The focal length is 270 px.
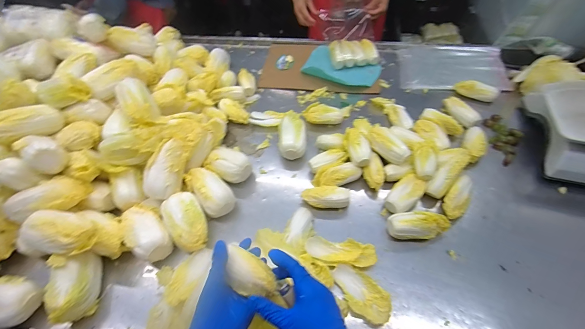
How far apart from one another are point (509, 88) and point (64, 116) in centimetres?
131.4

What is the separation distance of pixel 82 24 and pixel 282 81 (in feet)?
2.12

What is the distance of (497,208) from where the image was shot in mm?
626

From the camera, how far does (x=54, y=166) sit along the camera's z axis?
586 millimetres

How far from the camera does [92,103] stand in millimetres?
696

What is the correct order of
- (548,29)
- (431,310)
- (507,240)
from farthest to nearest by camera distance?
(548,29) > (507,240) > (431,310)

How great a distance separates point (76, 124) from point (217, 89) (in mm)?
388

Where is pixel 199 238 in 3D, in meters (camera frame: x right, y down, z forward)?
(-0.198, 0.158, 0.566)

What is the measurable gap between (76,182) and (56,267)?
0.18 m

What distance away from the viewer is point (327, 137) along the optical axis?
73.8 centimetres

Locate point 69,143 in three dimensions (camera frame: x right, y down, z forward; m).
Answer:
(-0.537, -0.051, 0.643)

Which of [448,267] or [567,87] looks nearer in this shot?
[448,267]

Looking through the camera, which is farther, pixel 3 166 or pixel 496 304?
pixel 3 166

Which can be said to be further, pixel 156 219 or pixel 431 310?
pixel 156 219

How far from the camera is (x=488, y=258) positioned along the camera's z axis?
1.816 ft

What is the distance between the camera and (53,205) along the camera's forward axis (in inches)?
22.11

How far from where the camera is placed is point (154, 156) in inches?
24.06

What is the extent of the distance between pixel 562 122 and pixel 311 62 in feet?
2.43

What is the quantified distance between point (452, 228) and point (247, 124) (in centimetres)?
61.1

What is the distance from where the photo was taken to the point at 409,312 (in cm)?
50.4

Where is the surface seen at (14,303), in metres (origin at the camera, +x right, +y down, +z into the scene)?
(-0.517, 0.258, 0.497)

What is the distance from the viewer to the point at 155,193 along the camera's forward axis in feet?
1.99

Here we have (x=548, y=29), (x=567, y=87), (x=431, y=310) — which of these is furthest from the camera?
(x=548, y=29)
